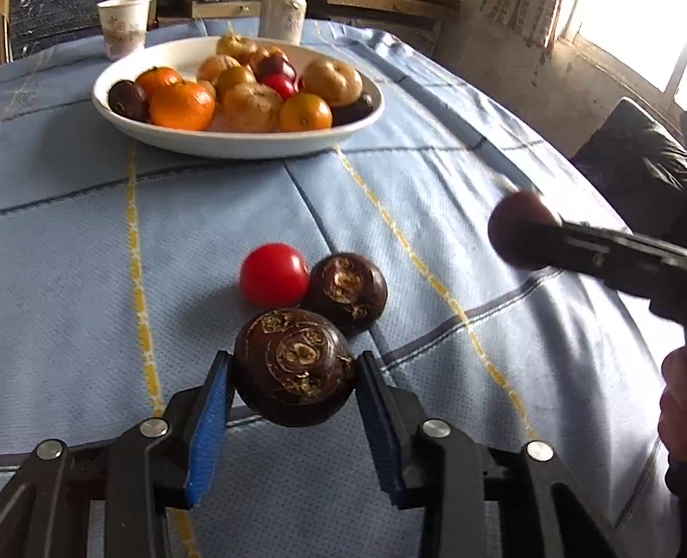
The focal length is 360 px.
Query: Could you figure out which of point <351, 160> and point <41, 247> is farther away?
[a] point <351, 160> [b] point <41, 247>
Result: a
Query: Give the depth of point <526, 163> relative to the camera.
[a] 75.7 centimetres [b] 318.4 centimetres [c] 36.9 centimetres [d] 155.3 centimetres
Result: c
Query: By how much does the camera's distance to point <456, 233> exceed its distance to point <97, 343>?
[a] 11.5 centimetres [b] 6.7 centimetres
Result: a
